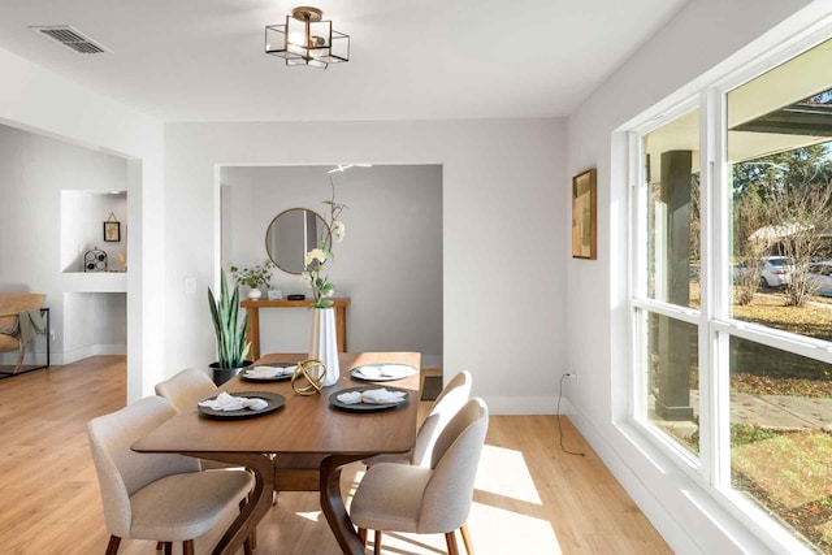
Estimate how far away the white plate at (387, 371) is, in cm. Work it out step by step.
Endpoints: (350, 372), (416, 372)
Actual size ≈ 31.7 cm
Size in the image = 416 − 350 = 66 px
Focal length ≈ 600 px
Depth = focal length × actual size / size in the image = 600 × 31.7 / 66 = 288.2 cm
